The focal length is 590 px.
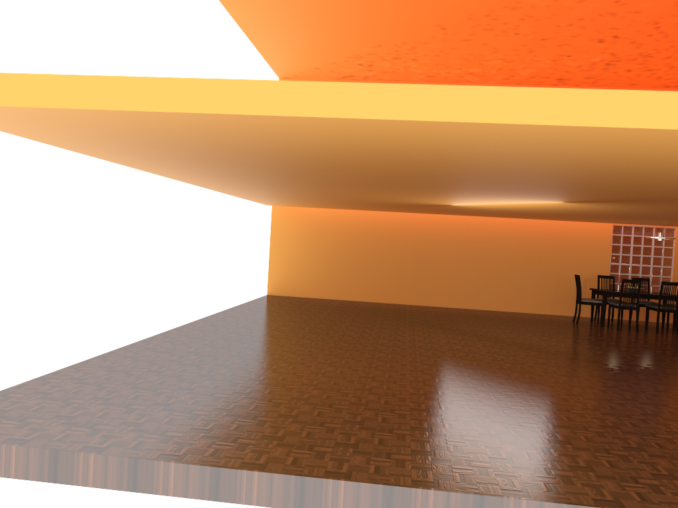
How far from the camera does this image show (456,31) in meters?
8.31

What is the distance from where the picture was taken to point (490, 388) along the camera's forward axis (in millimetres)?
4803

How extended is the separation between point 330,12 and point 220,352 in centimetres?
486

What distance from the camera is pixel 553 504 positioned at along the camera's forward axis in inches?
105

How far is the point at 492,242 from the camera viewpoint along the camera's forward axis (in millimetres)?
10896

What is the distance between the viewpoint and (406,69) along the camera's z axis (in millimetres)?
10276

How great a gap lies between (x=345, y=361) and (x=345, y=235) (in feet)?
19.1

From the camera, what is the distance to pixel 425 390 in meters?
4.61

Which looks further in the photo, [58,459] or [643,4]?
[643,4]

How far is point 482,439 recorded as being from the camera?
351 centimetres

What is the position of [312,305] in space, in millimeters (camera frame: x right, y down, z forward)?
(-461, 881, 10084)

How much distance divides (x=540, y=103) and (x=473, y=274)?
8.51 metres

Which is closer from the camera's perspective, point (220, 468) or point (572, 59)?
point (220, 468)

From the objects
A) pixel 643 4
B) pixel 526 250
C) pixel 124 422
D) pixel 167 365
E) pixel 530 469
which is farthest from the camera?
pixel 526 250

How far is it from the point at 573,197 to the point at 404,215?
524cm

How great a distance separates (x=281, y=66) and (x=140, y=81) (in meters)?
8.05

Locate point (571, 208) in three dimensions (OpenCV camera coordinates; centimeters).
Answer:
(295, -58, 746)

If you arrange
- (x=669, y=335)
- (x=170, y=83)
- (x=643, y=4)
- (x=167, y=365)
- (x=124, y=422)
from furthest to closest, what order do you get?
1. (x=669, y=335)
2. (x=643, y=4)
3. (x=167, y=365)
4. (x=124, y=422)
5. (x=170, y=83)

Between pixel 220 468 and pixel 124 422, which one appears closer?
pixel 220 468

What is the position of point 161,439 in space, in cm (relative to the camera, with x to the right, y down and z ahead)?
(-96, 101, 319)

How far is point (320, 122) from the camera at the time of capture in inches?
114

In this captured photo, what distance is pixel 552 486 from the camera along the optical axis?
286 cm

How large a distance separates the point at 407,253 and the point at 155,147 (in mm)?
7449
